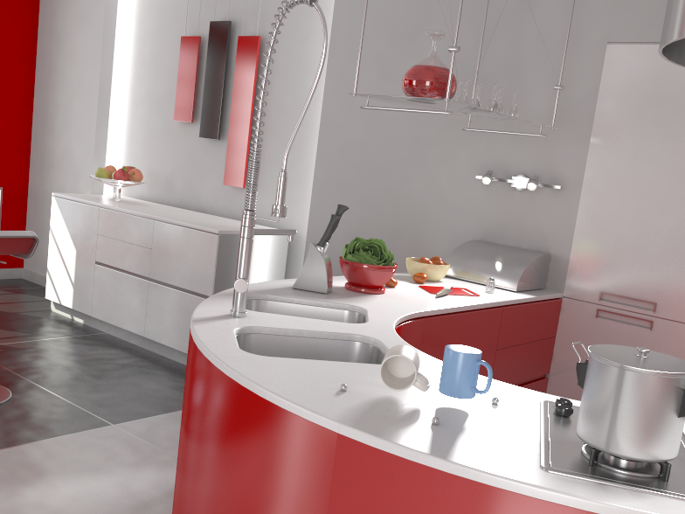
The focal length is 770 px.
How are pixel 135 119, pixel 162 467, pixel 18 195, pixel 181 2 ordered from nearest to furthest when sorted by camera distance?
pixel 162 467, pixel 181 2, pixel 135 119, pixel 18 195

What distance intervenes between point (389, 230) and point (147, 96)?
266 cm

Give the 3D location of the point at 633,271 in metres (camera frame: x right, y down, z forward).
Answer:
(1.30, 0.07, 3.48)

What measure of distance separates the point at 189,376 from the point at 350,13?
2.99 m

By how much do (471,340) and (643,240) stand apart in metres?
1.00

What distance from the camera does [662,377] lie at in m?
1.32

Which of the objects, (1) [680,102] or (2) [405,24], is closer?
(1) [680,102]

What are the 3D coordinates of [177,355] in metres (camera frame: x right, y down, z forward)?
(-1.03, 0.62, 4.83)

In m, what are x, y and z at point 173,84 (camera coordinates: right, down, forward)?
(-1.26, -1.28, 5.78)

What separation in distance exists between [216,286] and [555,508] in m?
3.49

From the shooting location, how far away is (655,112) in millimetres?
3414

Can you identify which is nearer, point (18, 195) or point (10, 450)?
point (10, 450)

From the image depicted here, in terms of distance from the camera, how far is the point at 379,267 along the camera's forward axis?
2.91 metres

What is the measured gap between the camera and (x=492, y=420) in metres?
1.59

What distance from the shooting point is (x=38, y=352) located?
15.2ft

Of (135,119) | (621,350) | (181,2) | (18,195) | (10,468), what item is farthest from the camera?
(18,195)

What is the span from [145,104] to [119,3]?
0.88m

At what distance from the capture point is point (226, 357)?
1813 millimetres

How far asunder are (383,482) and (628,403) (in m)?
0.45

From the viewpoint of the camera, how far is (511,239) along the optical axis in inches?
152

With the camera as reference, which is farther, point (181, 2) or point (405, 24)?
point (181, 2)

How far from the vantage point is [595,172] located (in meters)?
3.58

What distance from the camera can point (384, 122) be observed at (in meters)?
4.32
